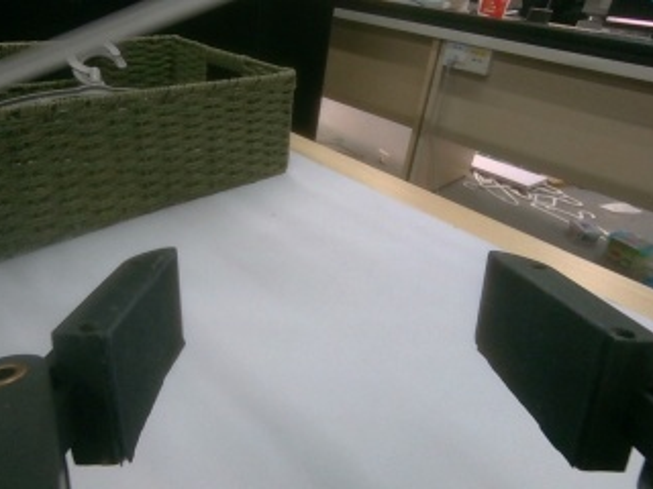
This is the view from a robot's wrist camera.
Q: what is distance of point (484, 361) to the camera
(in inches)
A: Its depth is about 12.5 in.
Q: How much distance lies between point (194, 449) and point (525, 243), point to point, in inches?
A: It's about 15.7 in.
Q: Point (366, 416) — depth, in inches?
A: About 10.5 in.
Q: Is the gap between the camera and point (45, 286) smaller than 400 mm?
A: yes
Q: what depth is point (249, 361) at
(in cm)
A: About 28.8 cm.
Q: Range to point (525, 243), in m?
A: Point (525, 243) sits about 0.492 m away.
